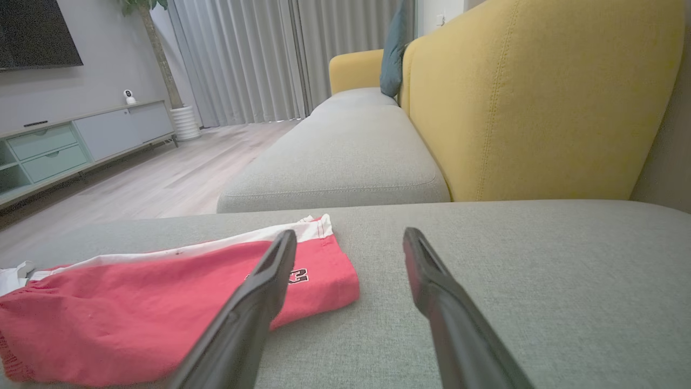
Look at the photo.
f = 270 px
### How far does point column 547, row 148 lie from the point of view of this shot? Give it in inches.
It's roughly 17in from the lens.

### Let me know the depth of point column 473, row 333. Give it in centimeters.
That's 6cm.

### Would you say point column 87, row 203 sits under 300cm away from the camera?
yes

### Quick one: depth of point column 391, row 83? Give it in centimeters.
That's 169cm.

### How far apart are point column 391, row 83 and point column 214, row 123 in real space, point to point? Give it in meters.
Just about 3.14m.

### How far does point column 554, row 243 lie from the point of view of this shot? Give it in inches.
Point column 554, row 243 sits about 11in away.

